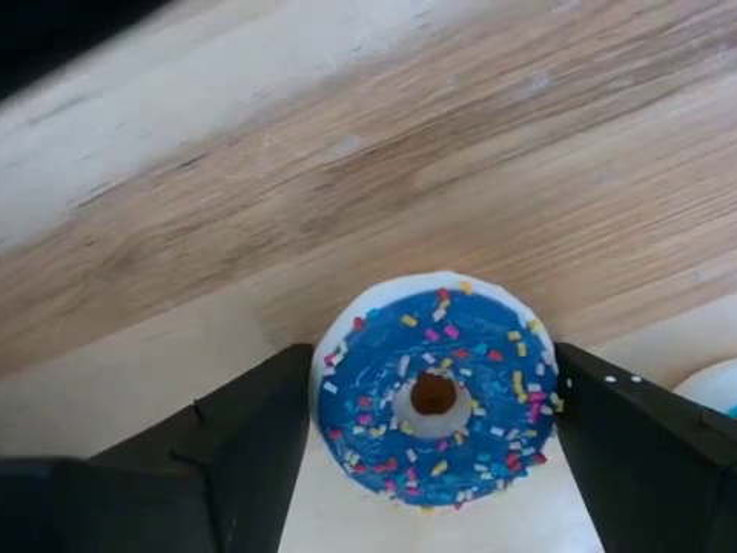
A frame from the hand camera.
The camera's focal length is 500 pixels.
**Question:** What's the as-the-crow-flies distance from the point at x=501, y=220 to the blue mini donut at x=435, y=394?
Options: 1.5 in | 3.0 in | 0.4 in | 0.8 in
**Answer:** 1.5 in

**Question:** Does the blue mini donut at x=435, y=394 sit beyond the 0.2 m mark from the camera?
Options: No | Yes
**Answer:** No

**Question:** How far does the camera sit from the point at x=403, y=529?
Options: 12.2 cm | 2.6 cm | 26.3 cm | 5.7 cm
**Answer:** 12.2 cm

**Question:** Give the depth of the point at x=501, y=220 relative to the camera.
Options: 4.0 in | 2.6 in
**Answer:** 4.0 in

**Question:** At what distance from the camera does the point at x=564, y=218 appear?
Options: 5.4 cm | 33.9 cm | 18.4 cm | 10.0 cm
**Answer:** 10.0 cm

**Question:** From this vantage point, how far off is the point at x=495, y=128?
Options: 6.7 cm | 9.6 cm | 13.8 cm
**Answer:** 9.6 cm

